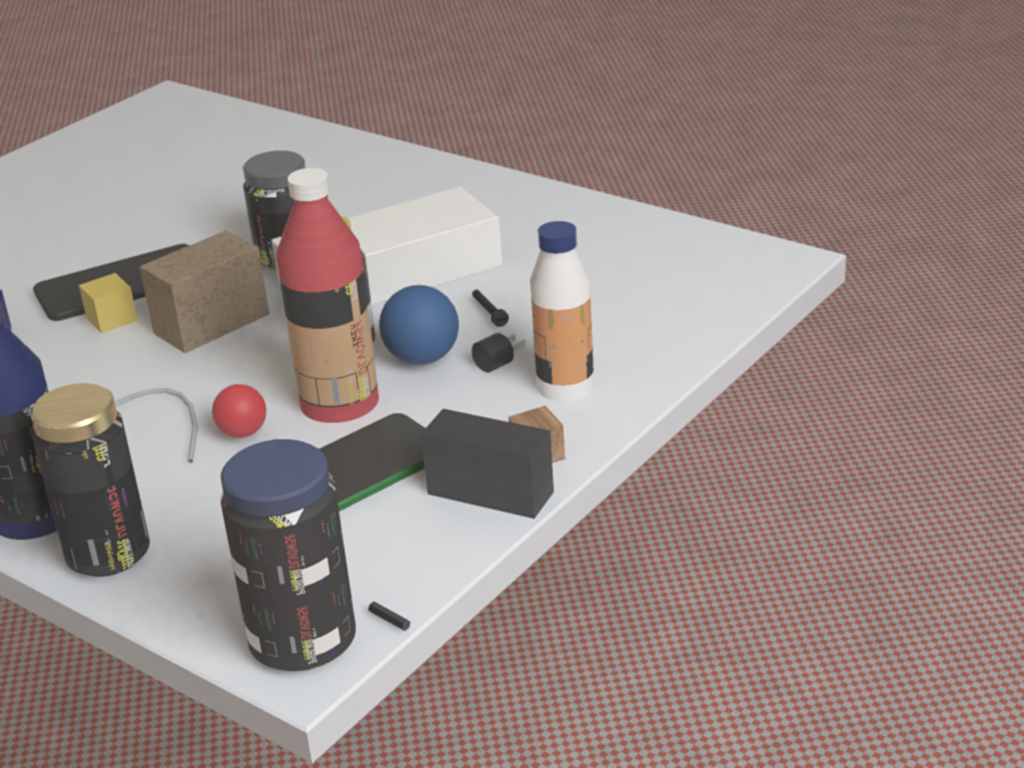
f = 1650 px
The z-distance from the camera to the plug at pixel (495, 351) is 4.4 feet.
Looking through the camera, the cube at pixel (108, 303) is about 4.8 feet away.
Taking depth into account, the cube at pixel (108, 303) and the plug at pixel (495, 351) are 1.2 feet apart.
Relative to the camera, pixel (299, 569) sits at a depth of 3.4 feet.
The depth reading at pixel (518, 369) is 4.5 feet.
